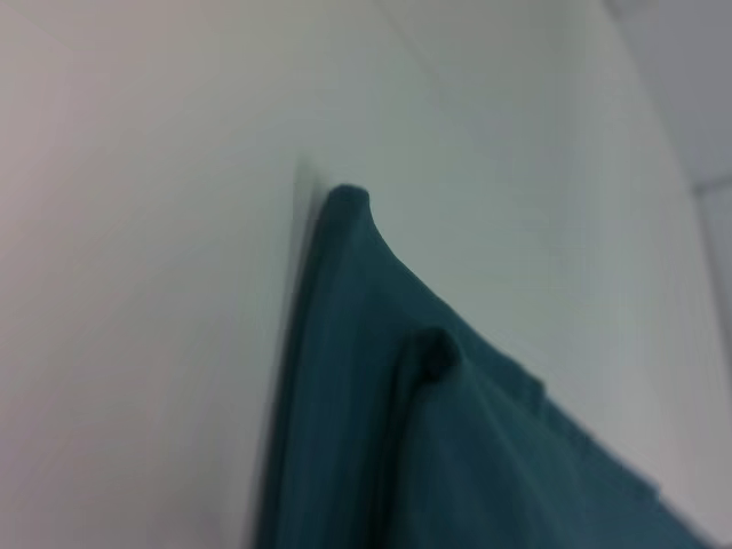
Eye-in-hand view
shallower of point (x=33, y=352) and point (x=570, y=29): point (x=33, y=352)
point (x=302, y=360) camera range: 0.235 metres
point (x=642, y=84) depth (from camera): 1.025 metres
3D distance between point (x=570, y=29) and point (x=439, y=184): 0.451 metres
